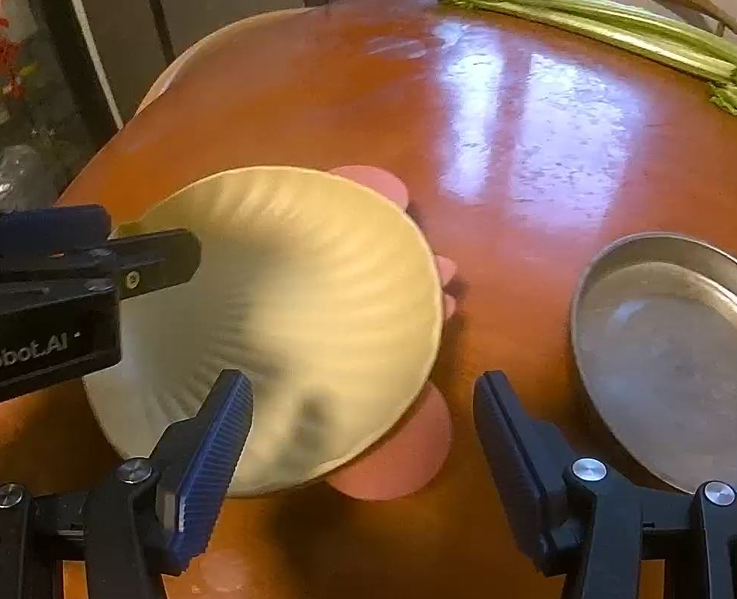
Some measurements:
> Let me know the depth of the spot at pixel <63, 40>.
I'd say 45.7 inches.
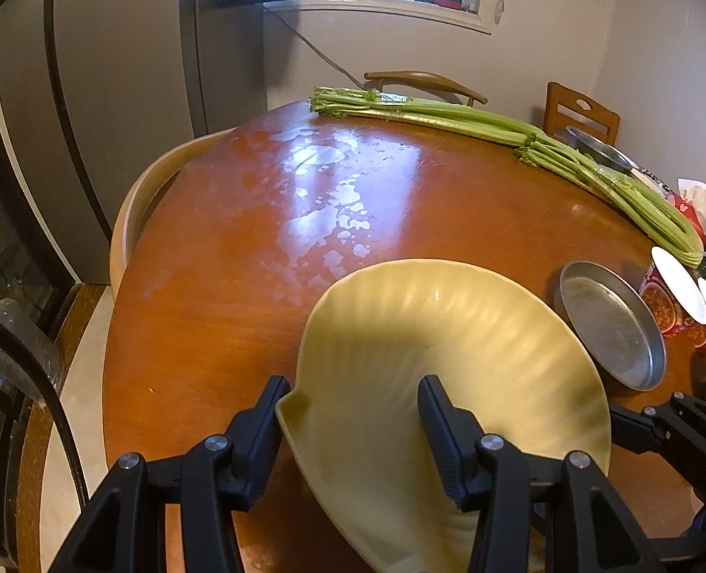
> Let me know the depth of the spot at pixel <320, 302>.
I'd say 5.3 inches.
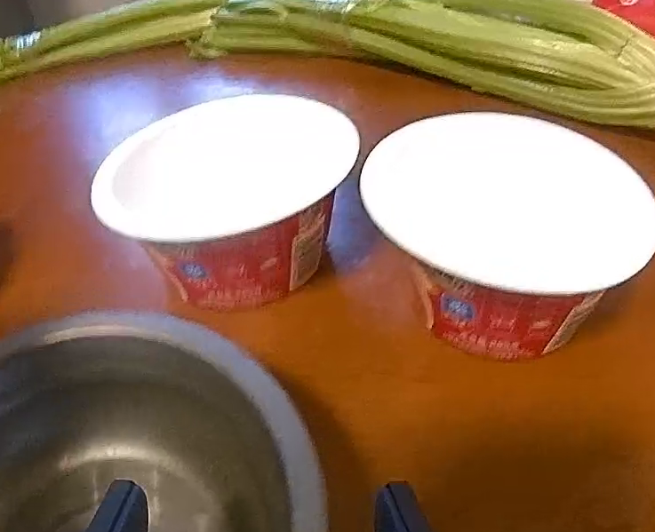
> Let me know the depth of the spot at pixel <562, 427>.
I'd say 6.7 inches.
